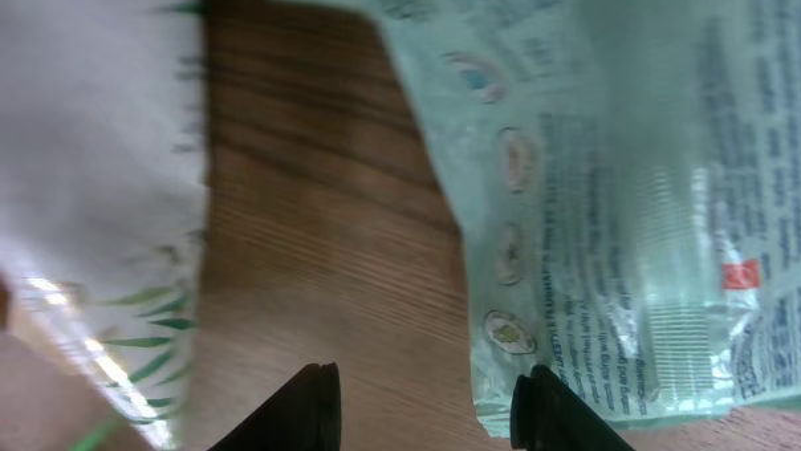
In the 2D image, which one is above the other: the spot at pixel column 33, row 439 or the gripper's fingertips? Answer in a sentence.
The gripper's fingertips appear above the spot at pixel column 33, row 439 in the 2D image.
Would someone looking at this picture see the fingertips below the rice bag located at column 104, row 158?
Yes.
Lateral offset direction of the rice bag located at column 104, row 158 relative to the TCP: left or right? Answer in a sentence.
To bring the tool in line with the rice bag located at column 104, row 158, nudge it left.
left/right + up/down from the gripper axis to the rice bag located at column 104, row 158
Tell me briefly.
The gripper should go 7.3 cm left and 4.6 cm up.
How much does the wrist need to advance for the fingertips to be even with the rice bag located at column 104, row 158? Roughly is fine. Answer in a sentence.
The forward distance from the fingertips along the gripper's pointing direction to the rice bag located at column 104, row 158 is 1 inch.
